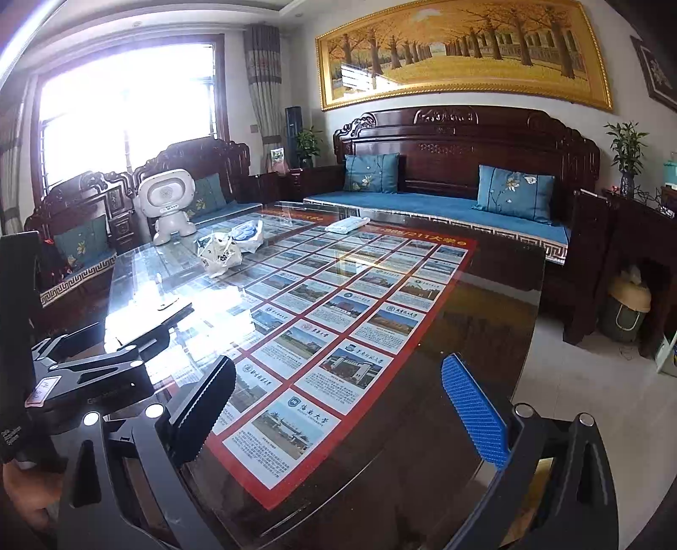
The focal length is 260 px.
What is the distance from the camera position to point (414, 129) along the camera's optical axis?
1604mm

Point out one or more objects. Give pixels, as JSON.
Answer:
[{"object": "lidded bin", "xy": [626, 313]}]

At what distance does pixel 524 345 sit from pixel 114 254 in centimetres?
187.5

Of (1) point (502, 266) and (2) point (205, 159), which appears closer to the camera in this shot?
(1) point (502, 266)

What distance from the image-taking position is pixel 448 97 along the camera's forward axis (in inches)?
53.16

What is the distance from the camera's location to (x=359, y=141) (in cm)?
198.0

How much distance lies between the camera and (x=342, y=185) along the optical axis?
2.092m

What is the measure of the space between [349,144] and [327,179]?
1.448 ft

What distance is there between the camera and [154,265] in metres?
0.683

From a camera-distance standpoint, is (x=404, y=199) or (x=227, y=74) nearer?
(x=404, y=199)

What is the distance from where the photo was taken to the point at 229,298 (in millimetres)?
457

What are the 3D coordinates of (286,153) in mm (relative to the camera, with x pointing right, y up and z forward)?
(-460, 1189, 2123)

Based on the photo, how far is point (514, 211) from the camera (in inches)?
45.58

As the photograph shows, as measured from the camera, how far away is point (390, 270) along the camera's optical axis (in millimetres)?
507

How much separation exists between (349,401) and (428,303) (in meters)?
0.215

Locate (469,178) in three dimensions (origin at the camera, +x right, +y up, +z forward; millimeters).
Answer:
(879, 701, 1467)

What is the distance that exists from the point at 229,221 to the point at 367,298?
917 millimetres

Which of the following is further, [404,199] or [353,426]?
[404,199]
